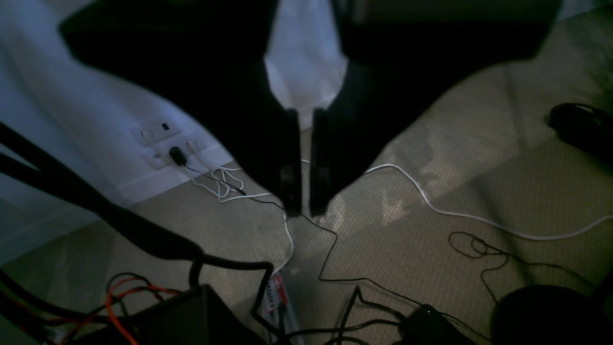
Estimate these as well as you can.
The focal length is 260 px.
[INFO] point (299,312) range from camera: 32 cm
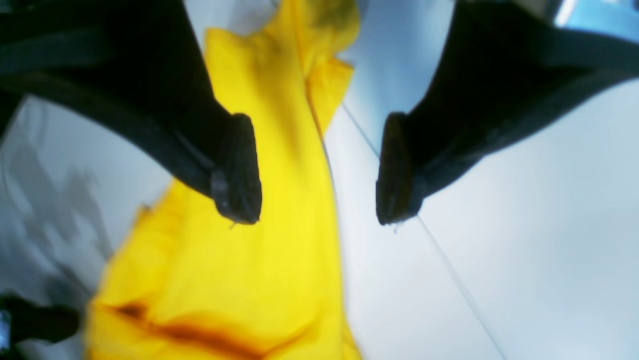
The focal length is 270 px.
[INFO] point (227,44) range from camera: 25 cm
